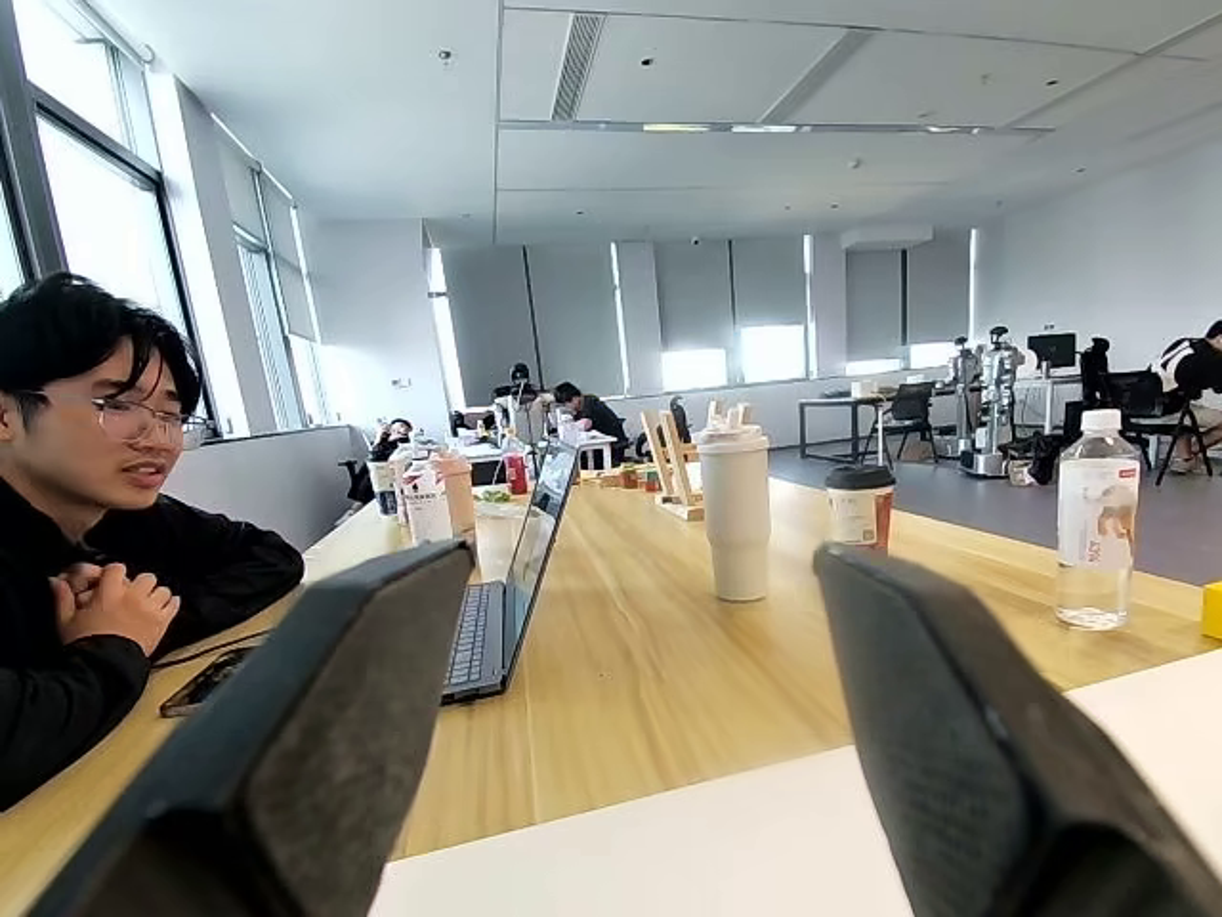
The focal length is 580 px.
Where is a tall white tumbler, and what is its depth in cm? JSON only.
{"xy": [736, 505], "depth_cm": 61.1}
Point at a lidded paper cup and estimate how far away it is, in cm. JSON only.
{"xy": [860, 505], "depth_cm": 62.7}
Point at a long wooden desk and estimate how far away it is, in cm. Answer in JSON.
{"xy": [631, 650], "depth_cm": 55.1}
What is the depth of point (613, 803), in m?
0.357
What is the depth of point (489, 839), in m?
0.332
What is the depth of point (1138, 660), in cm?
45.0
